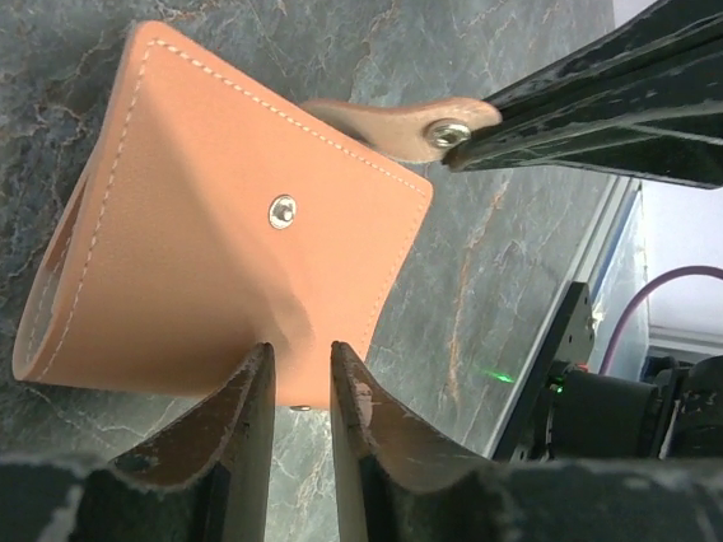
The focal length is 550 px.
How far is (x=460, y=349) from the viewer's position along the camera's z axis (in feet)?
0.925

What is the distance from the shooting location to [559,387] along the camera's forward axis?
369mm

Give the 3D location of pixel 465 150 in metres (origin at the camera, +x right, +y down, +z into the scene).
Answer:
(0.024, -0.029, 0.135)

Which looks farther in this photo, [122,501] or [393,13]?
[393,13]

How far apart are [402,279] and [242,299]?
106mm

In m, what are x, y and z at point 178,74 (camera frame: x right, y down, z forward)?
(-0.036, -0.038, 0.105)

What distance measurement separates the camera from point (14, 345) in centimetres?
10.4

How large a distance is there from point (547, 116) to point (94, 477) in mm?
117

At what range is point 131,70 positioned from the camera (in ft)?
0.318

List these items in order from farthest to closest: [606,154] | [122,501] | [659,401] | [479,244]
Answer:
[659,401] > [479,244] > [606,154] > [122,501]

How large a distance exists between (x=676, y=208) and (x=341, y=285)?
543mm

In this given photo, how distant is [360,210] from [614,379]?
277 mm

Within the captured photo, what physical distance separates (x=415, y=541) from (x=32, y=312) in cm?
9.1

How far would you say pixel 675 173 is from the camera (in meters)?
0.153

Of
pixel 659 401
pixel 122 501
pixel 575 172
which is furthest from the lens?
pixel 575 172

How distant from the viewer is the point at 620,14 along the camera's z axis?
0.458m

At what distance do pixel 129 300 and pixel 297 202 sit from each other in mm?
49

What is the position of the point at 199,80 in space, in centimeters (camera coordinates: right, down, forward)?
(-3.3, -3.8, 10.9)

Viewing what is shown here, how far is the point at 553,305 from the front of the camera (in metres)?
0.398

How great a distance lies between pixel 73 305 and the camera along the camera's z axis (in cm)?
10.2

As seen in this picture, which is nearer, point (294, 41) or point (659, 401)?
point (294, 41)

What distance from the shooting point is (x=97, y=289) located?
104mm

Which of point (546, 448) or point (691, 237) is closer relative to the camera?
point (546, 448)
